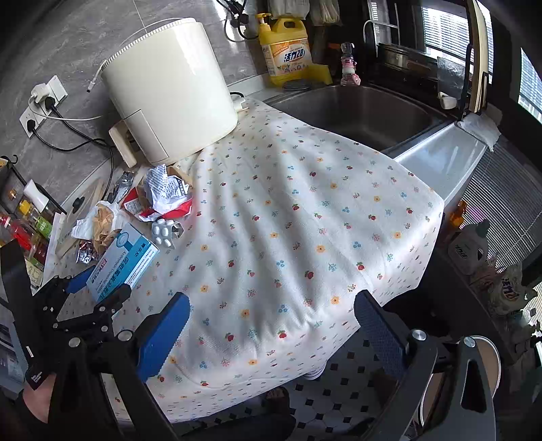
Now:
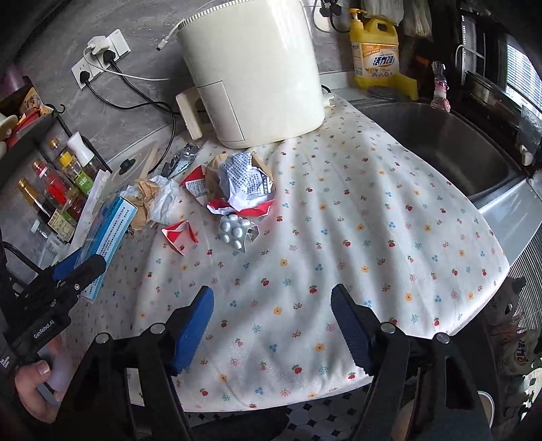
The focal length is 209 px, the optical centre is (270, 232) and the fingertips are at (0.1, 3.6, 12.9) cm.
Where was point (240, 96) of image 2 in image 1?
[158, 120]
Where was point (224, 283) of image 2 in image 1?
[162, 278]
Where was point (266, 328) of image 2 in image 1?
[197, 306]
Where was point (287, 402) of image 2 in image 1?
[232, 373]
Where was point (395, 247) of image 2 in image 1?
[299, 210]
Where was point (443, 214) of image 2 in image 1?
[350, 171]
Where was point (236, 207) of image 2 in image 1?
[160, 211]
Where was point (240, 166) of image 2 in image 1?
[157, 176]
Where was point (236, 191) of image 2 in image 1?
[157, 198]
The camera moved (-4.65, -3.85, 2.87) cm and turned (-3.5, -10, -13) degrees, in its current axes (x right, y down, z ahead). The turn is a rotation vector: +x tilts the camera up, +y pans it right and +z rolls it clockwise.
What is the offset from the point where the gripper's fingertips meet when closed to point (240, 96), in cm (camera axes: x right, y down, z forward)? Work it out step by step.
Match in image 1: (158, 120)
Lens distortion: too large to triangulate
Estimated depth ~ 25.4 cm
Right of the camera ~ -4.4 cm
Down from the camera ~ -19.7 cm
Offset = (right, down, depth) - fingertips = (-4.4, -19.7, 25.4) - (0.1, 3.6, 12.9) = (-4.5, -23.3, 12.5) cm
Between the fingers? no
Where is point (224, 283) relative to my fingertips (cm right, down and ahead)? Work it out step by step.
Match in image 1: (162, 278)
Lens distortion: noticeable, but triangulation still works here
With the camera's turn undone = (162, 278) rotated by (3.5, 10, 13) degrees = (200, 243)
Disparity in y = 243 - 283 = -40 px
Pixels from centre = 243 - 232 = 11 px
Depth = (focal length * move down - pixels from centre * move ahead) / disparity = (209 * (-3.85) - 11 * 2.87) / (-40) = (-804.65 - 31.57) / (-40) = -836.22 / (-40) = 20.9 cm
Right of the camera ~ -4.8 cm
Down from the camera ~ 5.3 cm
Offset = (right, down, depth) - fingertips = (-4.8, 5.3, 20.9) - (0.1, 3.6, 12.9) = (-4.9, 1.7, 8.0) cm
Between the fingers? no
